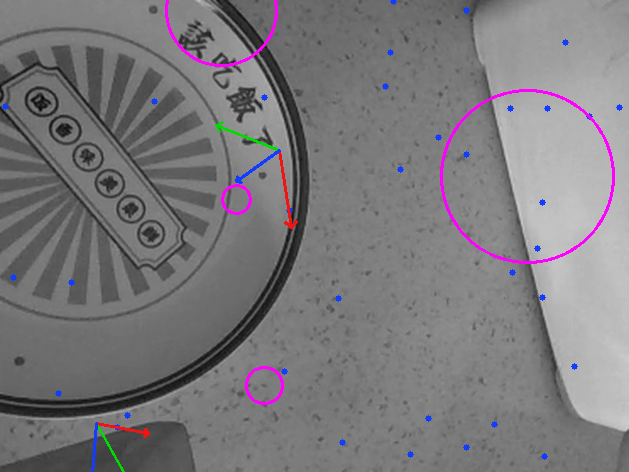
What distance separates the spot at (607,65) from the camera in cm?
about 30.0 centimeters

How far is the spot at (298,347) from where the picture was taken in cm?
about 31.3 centimeters

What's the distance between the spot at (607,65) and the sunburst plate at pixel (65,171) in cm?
about 24.5 centimeters

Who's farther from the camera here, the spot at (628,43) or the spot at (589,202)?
the spot at (589,202)

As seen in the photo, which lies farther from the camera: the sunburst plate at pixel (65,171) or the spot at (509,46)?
the spot at (509,46)

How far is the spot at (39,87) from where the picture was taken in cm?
about 25.5 centimeters

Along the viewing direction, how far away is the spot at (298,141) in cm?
about 29.6 centimeters

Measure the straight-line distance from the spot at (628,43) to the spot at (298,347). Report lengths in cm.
about 20.9 centimeters

